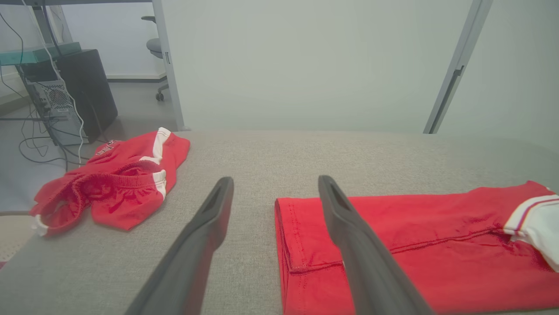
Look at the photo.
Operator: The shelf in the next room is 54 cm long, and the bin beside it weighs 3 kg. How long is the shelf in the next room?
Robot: The shelf in the next room is 54 cm long.
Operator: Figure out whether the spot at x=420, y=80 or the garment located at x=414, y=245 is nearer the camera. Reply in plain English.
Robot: The garment located at x=414, y=245 is nearer the lens.
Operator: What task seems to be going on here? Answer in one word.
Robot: Folding
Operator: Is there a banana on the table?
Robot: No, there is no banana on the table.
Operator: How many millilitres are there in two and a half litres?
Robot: There are 2,500 millilitres in two and a half litres.
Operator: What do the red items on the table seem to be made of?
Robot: They seem to be made of fabric.
